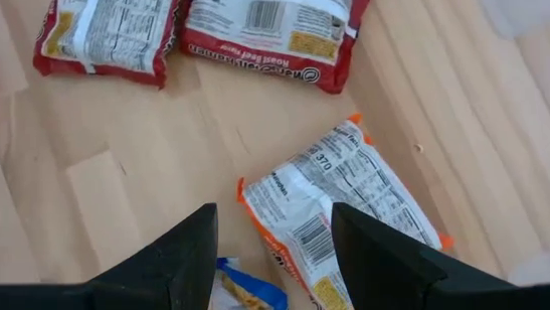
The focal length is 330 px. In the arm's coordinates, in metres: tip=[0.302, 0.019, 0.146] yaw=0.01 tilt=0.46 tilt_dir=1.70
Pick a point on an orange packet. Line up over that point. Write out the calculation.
Orange packet: at (313, 199)
Spot straight below the gripper: (273, 203)
Gap right in the image ~ 0.028 m
Gap up in the image ~ 0.004 m
Image right, in the arm's axes = (cos(yaw), sin(yaw)) = (cos(0.01), sin(0.01)) = (1.000, 0.010)
Image up, in the arm's axes = (-sin(yaw), cos(yaw)) = (-0.010, 1.000)
Move = gap right * image right + gap up * image up = 0.028 * (1.000, 0.010) + 0.004 * (-0.010, 1.000) = (0.028, 0.004) m
New position = tip + move = (0.302, 0.019) + (0.028, 0.004) = (0.330, 0.023) m
Length of the move = sqrt(0.028**2 + 0.004**2) = 0.028 m
Lined up before the move (within 0.02 m)? 0.028 >= 0.02, so no
